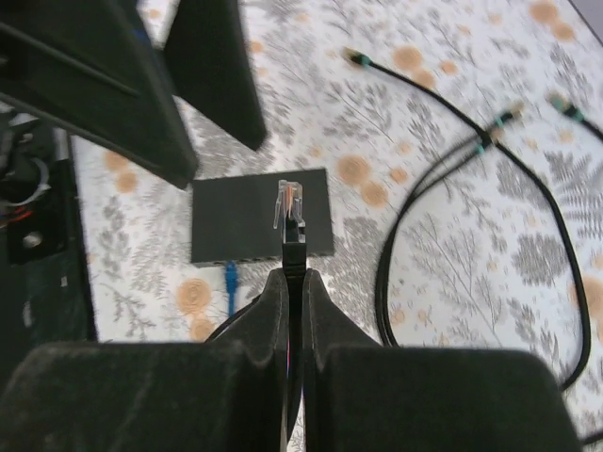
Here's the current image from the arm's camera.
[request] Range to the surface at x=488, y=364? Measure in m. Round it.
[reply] 0.03 metres
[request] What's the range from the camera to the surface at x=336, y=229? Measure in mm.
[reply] 429 millimetres
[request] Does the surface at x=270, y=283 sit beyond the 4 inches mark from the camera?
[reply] yep
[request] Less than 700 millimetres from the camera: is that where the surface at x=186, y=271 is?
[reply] yep
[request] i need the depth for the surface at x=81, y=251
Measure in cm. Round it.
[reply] 45 centimetres
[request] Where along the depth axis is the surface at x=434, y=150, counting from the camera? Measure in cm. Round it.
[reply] 45 centimetres
